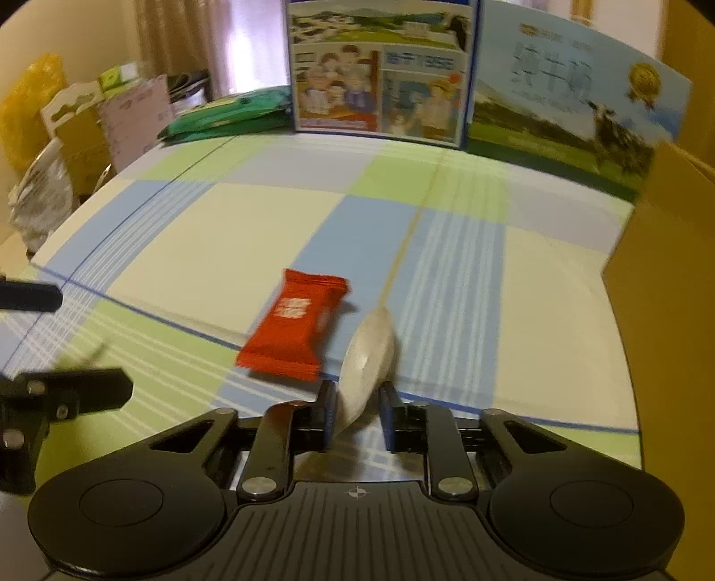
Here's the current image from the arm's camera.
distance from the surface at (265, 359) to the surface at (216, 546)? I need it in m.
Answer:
0.127
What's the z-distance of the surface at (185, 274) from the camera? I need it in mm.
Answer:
227
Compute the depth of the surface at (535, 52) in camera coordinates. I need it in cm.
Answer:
23.6
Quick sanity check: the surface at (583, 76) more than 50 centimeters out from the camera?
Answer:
No.
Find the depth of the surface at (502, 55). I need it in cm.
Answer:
25.4
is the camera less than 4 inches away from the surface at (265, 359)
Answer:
No.
